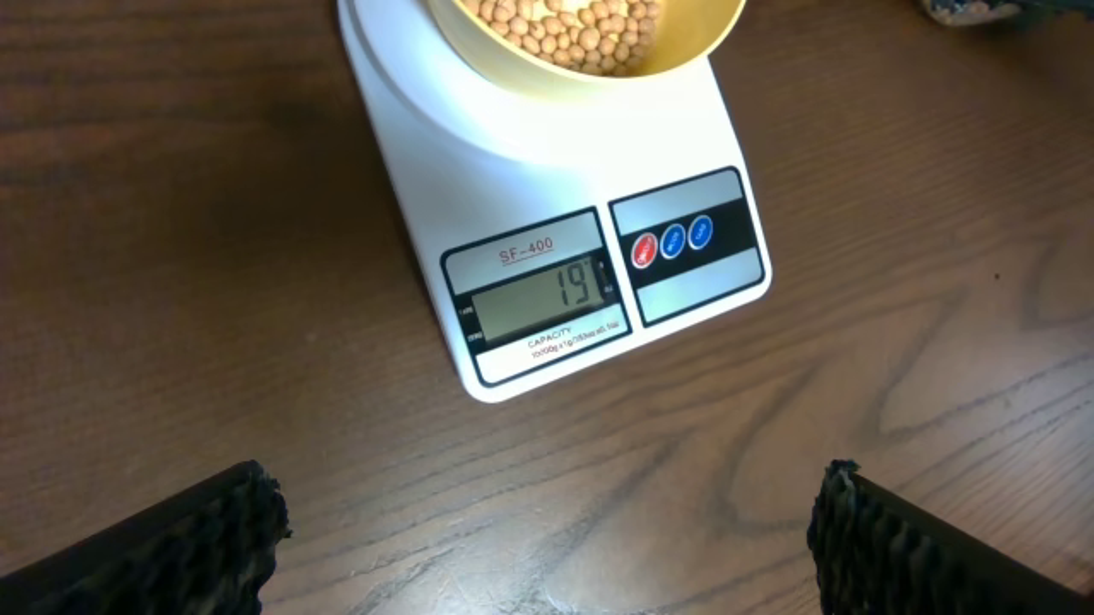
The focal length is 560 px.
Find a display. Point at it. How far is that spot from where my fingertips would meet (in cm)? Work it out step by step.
Where the fingertips would meet: at (545, 504), depth: about 9.5 cm
Display: at (556, 291), depth: about 22.3 cm
Ahead = object depth - fingertip depth = 22.3 - 9.5 = 12.8 cm
Right of the fingertips: about 0.3 cm
Down from the fingertips: about -4.0 cm
Distance = sqrt(ahead^2 + right^2 + down^2) = sqrt(12.8^2 + 0.3^2 + (-4.0)^2) = 13.4 cm
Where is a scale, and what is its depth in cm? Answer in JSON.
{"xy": [578, 204], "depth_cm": 22.6}
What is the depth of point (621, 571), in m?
0.239
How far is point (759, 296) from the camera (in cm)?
27.3
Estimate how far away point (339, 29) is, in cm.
22.7
